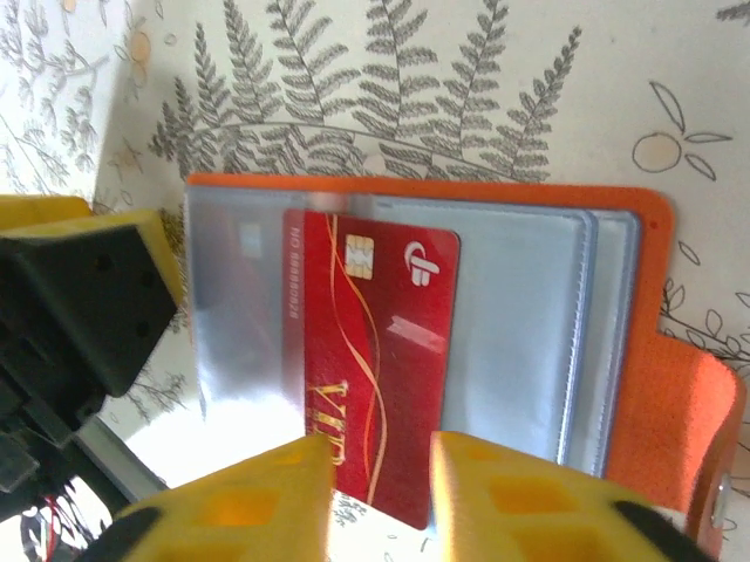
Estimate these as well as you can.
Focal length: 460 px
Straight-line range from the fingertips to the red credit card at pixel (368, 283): 0.051 m.
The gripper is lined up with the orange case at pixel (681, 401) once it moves 0.064 m to the right and 0.007 m up.
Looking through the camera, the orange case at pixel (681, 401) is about 0.097 m away.
